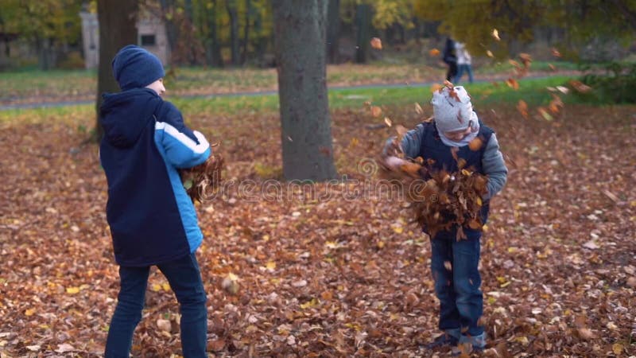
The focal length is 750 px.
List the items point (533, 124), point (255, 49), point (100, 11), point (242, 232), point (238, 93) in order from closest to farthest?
point (242, 232), point (100, 11), point (533, 124), point (238, 93), point (255, 49)

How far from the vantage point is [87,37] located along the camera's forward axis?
49.9 m

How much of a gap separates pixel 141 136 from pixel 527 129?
1152 cm

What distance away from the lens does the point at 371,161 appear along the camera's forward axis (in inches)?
442

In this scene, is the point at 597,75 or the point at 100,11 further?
the point at 597,75

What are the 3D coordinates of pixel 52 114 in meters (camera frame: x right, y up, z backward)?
(-6.76, 1.63, -19.08)

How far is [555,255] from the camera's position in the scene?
21.7 feet

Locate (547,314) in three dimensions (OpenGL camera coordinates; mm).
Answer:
(1585, -937, -5176)

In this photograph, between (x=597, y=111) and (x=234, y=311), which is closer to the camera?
(x=234, y=311)

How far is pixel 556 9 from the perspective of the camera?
16.0 metres

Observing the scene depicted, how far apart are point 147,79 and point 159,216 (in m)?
0.75

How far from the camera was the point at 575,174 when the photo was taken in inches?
402

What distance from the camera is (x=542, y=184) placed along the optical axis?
9773 mm

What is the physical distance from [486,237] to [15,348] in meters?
4.40

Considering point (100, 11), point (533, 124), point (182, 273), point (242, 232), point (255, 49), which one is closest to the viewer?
point (182, 273)

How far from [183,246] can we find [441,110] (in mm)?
1639

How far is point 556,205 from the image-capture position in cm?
859

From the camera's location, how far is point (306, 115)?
9625 mm

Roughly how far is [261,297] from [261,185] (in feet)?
13.0

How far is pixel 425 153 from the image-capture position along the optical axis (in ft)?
14.7

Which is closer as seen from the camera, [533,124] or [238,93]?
[533,124]

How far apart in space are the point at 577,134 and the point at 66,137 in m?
9.76

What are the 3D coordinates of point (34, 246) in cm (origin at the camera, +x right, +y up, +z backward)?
(-287, -68, -758)
